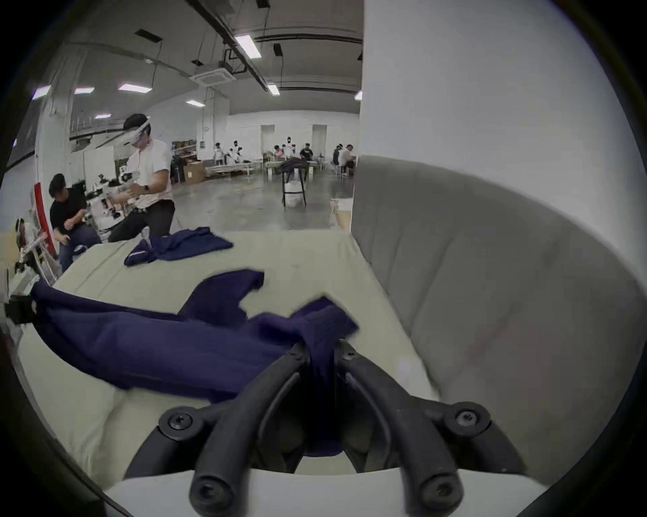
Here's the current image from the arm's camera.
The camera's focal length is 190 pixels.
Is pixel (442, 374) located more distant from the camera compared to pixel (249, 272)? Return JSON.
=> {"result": false}
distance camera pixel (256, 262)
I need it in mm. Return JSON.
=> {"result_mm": 663}
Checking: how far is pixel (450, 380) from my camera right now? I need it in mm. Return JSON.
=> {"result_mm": 240}
